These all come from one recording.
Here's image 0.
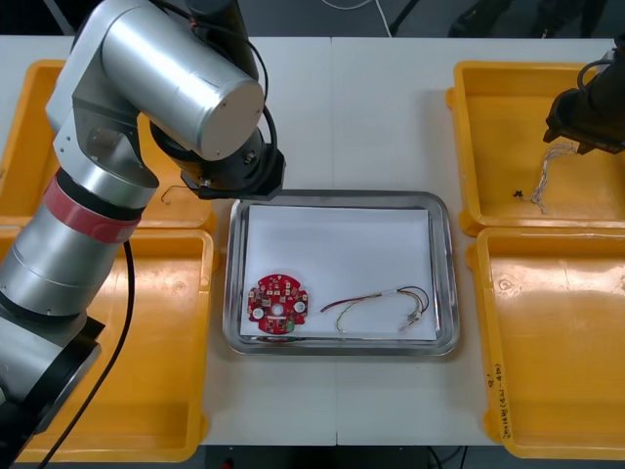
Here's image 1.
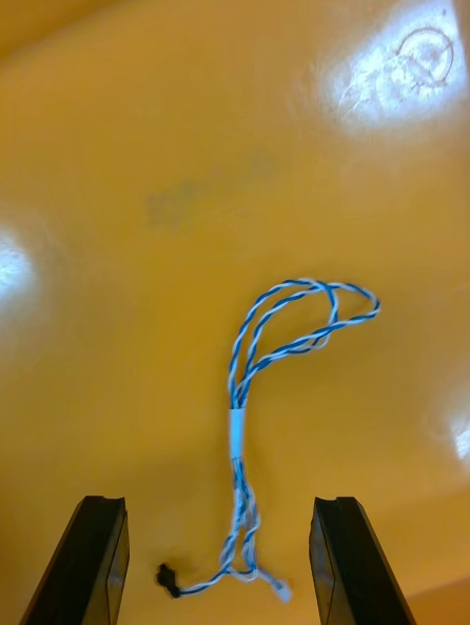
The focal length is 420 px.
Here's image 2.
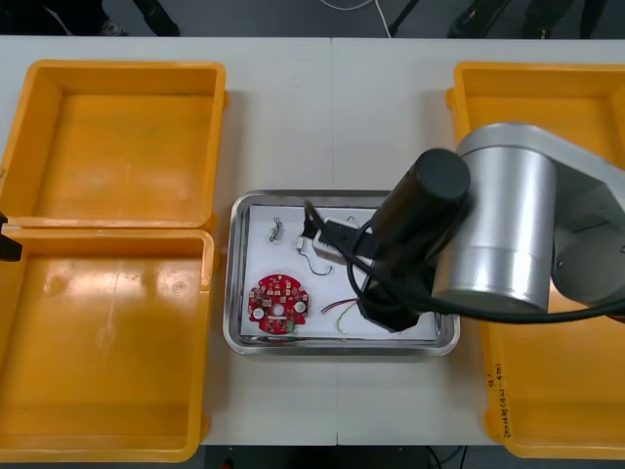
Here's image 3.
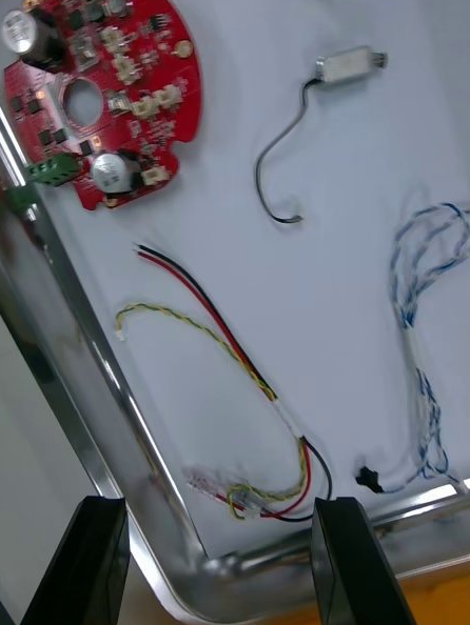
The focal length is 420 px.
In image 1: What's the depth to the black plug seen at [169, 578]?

It's roughly 18.6 cm from the lens.

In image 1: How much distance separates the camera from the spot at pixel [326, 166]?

14.5 cm, roughly.

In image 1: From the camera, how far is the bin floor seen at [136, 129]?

Depth: 14.0 cm.

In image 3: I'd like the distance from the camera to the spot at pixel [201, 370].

About 21.1 cm from the camera.

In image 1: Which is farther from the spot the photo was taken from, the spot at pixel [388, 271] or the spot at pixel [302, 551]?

Farther: the spot at pixel [302, 551]

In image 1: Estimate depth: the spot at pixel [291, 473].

17.5 cm or so.

